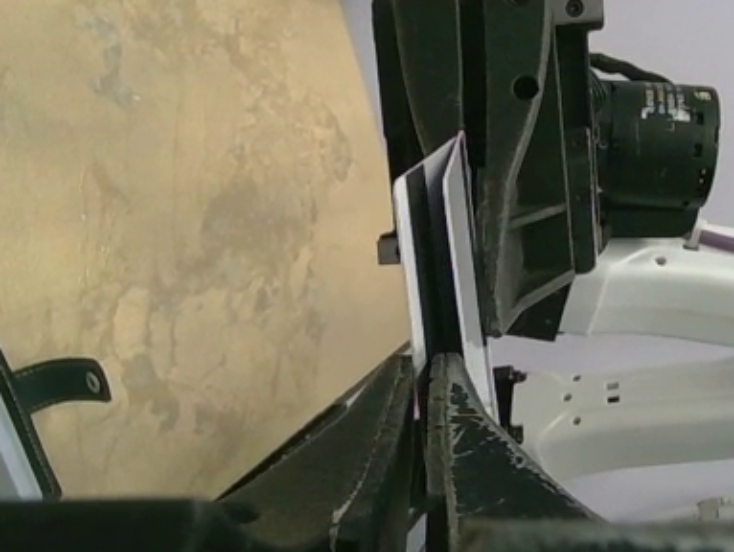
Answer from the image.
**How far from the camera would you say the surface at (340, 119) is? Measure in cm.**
Around 70.3 centimeters.

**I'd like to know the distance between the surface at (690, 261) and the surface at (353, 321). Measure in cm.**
About 34.3 centimeters apart.

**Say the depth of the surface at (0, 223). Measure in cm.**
Roughly 37.4 centimeters.

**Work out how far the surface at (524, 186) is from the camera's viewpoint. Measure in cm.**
Looks like 23.9 centimeters.

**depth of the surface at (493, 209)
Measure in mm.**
Around 194 millimeters.

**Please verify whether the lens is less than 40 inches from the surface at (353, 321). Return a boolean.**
true

